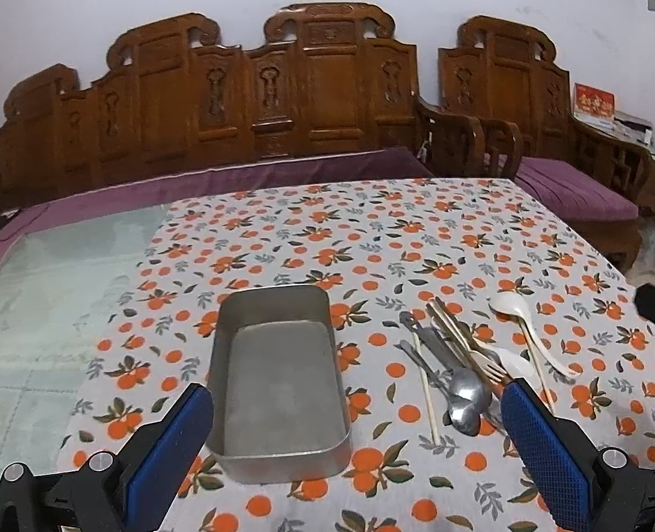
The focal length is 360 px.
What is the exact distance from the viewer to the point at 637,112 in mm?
1323

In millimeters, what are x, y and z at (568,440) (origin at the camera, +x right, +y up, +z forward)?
(62, -45, 69)

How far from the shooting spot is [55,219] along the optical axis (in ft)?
3.66

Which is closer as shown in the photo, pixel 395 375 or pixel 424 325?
pixel 395 375

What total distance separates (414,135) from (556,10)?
3.457ft

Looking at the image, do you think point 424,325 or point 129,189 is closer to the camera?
point 424,325

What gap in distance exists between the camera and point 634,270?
126.5 centimetres

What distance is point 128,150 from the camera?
1318 millimetres

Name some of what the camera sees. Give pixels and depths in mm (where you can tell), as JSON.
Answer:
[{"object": "glass table", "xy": [25, 307]}, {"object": "orange-print tablecloth", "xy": [335, 529], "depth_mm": 230}, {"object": "empty grey metal tin", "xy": [280, 383], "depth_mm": 360}, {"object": "carved wooden bench", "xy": [253, 120], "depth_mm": 1333}, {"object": "fork", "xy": [487, 363], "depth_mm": 338}]

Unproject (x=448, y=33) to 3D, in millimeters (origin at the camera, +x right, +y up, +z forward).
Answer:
(496, 1018, 1254)

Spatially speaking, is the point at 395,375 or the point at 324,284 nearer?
the point at 395,375

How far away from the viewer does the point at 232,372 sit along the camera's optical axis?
373mm

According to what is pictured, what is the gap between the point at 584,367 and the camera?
0.34 metres

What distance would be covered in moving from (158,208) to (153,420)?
0.58 meters

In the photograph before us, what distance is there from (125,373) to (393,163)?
113.2 cm

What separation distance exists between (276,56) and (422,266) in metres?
1.17

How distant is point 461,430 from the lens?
0.973ft

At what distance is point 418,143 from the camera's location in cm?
136.4
